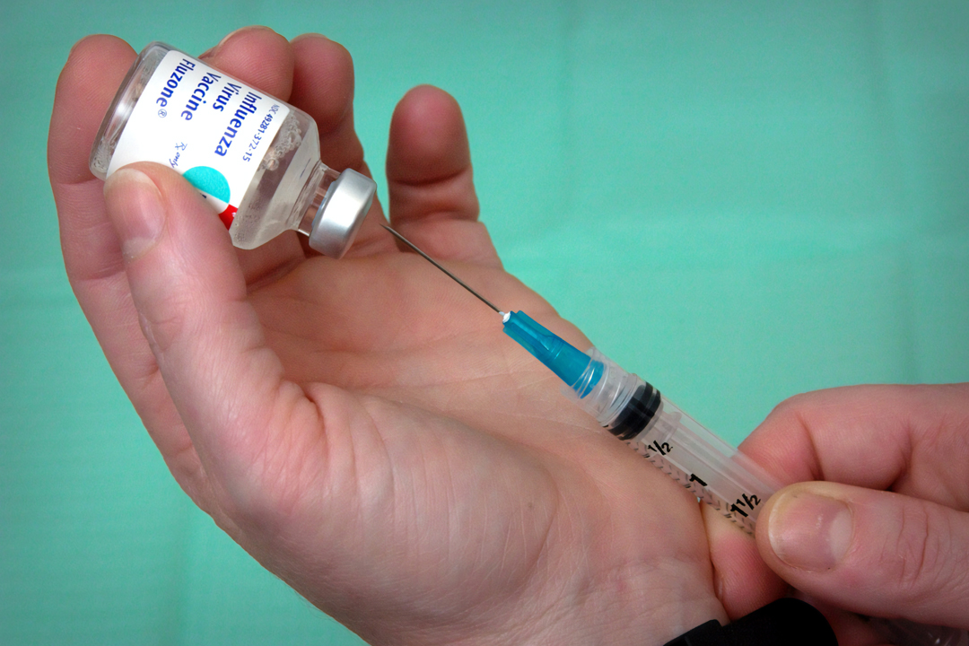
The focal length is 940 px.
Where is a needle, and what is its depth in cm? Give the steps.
Position in the image: (442, 268)
Opposite edges: (380, 224), (504, 315)
Apparent size = √((504 - 380)² + (315 - 224)²) = 154 px
True size ≈ 2.6 cm
Depth = focal length × true size / apparent size = 940 × 2.6 / 154 = 15.9 cm
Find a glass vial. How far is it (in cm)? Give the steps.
Position in the image: (231, 151)
Opposite edges: (119, 89), (362, 222)
Apparent size = √((362 - 119)² + (222 - 89)²) = 277 px
True size ≈ 4.1 cm
Depth = focal length × true size / apparent size = 940 × 4.1 / 277 = 13.9 cm
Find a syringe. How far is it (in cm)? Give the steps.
Position in the image: (651, 424)
Opposite edges: (504, 316), (760, 506)
Apparent size = √((760 - 504)² + (506 - 316)²) = 319 px
True size ≈ 5.5 cm
Depth = focal length × true size / apparent size = 940 × 5.5 / 319 = 16.2 cm
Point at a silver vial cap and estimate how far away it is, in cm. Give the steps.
Position in the image: (341, 213)
Opposite edges: (322, 253), (361, 173)
Apparent size = √((361 - 322)² + (253 - 173)²) = 89 px
True size ≈ 1.4 cm
Depth = focal length × true size / apparent size = 940 × 1.4 / 89 = 14.8 cm
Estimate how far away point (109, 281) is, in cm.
15.8
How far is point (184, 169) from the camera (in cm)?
13.7
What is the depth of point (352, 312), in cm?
17.8
